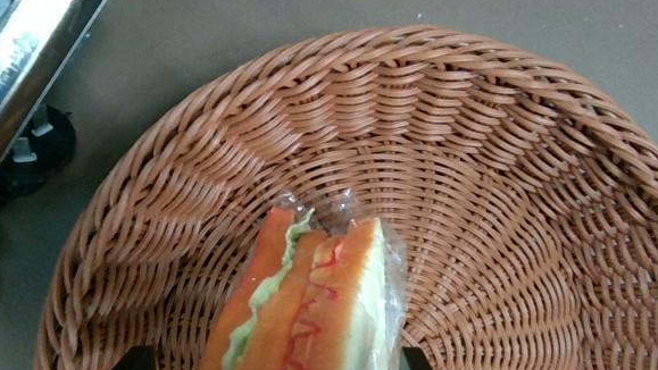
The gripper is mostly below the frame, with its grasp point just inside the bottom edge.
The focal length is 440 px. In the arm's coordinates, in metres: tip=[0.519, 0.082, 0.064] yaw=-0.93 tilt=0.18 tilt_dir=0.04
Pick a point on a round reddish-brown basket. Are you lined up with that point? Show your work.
Round reddish-brown basket: pixel (526, 194)
Spot straight below the gripper: (280, 359)
Offset right in the picture ~ 0.129 m
Offset up in the picture ~ 0.062 m
Picture right, in the arm's axes = (cos(yaw), sin(yaw)) = (cos(-0.93), sin(-0.93)) = (0.598, -0.802)
Picture up, in the arm's axes = (-sin(yaw), cos(yaw)) = (0.802, 0.598)
Move = offset right * picture right + offset up * picture up = 0.129 * (0.598, -0.802) + 0.062 * (0.802, 0.598) = (0.127, -0.066) m
Target = tip + move = (0.519, 0.082) + (0.127, -0.066) = (0.646, 0.016) m
Length of the move = sqrt(0.127**2 + (-0.066)**2) = 0.143 m
Lined up (within 0.02 m)? 0.143 >= 0.02, so no
